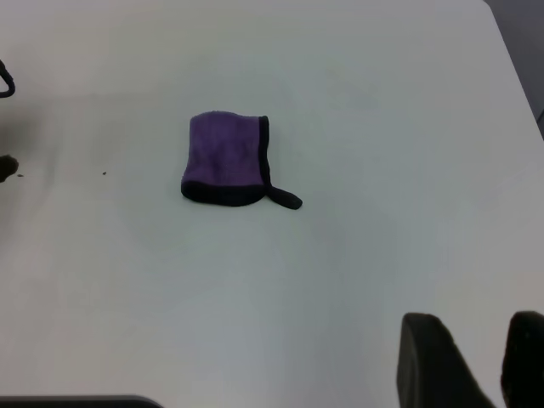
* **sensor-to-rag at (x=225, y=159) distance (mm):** 578
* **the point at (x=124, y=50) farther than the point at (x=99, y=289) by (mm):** 194
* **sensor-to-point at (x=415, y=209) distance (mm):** 560
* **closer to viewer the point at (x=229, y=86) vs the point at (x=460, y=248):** point at (x=460, y=248)
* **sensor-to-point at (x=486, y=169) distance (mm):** 592
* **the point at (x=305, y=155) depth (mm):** 602
